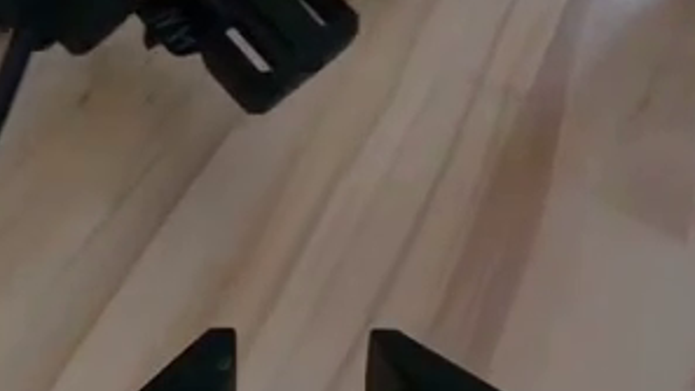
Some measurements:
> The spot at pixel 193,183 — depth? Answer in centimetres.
Approximately 32.8 centimetres.
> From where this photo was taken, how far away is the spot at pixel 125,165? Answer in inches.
It's about 12.8 inches away.
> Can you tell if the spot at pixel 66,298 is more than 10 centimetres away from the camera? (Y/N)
Y
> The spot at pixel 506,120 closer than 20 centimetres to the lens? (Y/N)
N
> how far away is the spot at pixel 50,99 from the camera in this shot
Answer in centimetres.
Maybe 33.5 centimetres.
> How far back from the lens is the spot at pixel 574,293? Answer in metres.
Somewhere near 0.344 metres.
